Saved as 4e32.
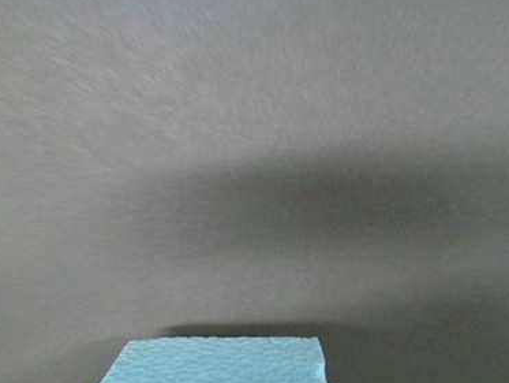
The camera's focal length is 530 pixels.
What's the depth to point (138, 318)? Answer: 7 in
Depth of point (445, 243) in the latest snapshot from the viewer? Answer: 7 in
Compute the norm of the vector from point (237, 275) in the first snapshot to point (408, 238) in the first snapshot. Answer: 2 in
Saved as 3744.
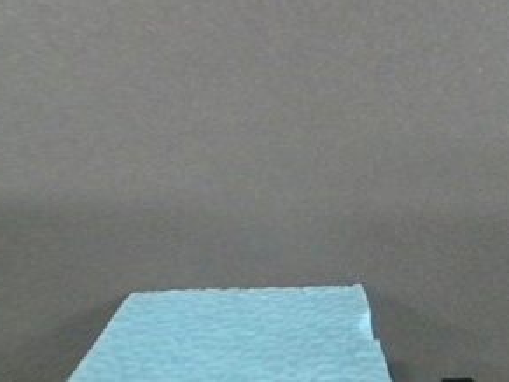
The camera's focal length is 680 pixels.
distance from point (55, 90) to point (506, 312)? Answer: 5 in
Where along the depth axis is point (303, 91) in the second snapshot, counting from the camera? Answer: 6 in
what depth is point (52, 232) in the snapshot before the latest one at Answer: 7 in
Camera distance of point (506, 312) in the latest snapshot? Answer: 7 in
